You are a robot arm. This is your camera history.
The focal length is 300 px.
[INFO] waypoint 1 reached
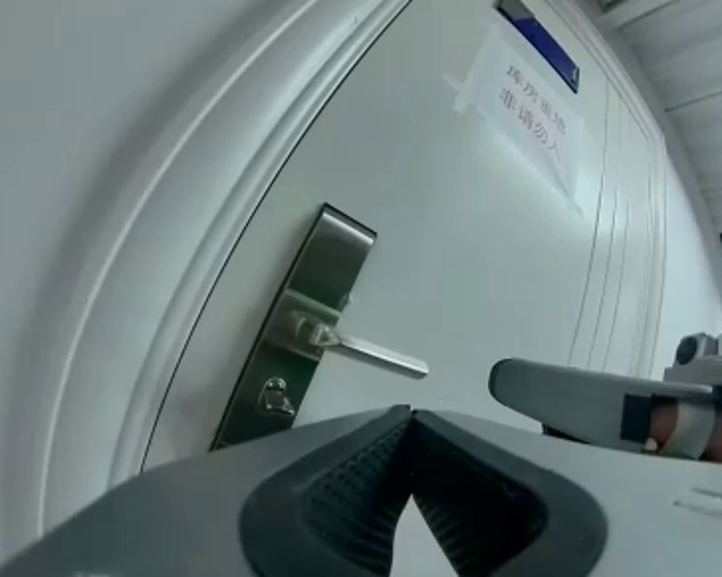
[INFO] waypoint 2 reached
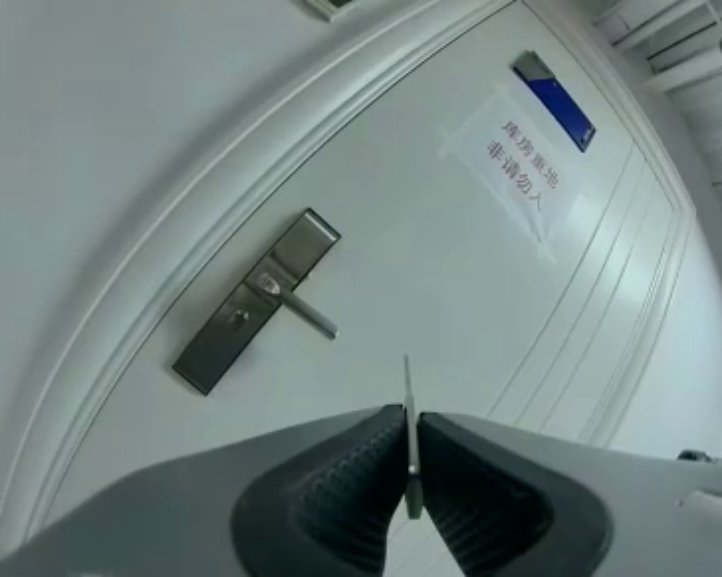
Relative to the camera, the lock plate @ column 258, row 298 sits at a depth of 33.2 cm.
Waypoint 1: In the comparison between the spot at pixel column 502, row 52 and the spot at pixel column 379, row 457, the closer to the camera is the spot at pixel column 379, row 457.
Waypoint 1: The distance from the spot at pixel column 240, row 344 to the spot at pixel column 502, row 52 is 45.7 cm.
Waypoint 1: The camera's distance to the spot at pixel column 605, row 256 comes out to 36.7 cm.
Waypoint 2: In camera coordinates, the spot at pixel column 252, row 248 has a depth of 33.3 cm.
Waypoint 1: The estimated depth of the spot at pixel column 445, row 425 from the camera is 8.9 cm.
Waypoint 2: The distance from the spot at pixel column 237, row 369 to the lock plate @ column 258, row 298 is 8.5 cm.
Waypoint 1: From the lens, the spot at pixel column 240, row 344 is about 21.2 cm away.
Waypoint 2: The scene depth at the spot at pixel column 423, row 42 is 34.7 cm.
